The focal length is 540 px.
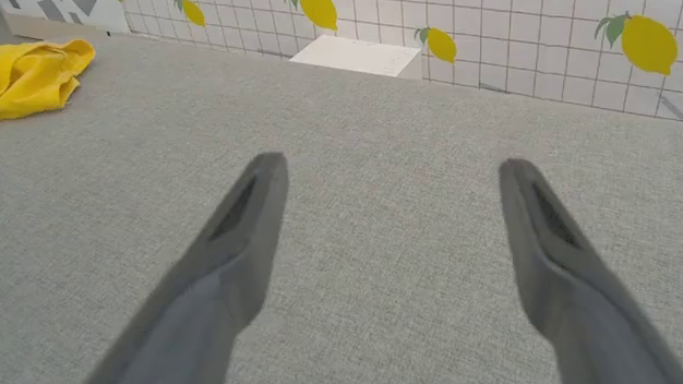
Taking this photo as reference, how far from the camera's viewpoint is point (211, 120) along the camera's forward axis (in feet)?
1.31

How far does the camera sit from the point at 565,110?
374 mm

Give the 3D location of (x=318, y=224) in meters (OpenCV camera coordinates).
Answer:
(-0.012, 0.017, 0.299)

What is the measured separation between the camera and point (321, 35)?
40.45 inches

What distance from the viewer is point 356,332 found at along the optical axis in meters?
0.24

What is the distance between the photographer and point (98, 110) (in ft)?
1.43

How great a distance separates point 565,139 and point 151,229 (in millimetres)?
260

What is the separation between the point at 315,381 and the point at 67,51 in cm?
41.7

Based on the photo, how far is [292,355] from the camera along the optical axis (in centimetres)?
23.9

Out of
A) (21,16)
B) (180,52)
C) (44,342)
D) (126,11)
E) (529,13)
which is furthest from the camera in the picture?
(21,16)

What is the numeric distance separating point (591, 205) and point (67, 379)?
269 millimetres

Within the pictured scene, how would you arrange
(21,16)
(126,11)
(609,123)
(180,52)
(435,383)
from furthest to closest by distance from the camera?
(21,16) → (126,11) → (180,52) → (609,123) → (435,383)

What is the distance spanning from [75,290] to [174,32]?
41.82 inches

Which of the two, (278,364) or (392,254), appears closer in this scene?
(278,364)

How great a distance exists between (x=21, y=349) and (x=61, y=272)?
45 mm

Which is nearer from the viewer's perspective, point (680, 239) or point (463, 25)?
point (680, 239)

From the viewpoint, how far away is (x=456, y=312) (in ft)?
0.81

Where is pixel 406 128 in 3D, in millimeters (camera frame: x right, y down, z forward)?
(46, -44, 367)

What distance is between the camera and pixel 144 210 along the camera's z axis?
327 mm

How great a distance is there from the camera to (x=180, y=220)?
1.032 ft

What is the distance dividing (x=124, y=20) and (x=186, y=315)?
4.500 ft

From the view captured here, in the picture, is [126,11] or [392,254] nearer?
[392,254]

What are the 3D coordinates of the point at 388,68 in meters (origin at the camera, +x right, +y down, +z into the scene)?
(0.082, -0.209, 0.884)
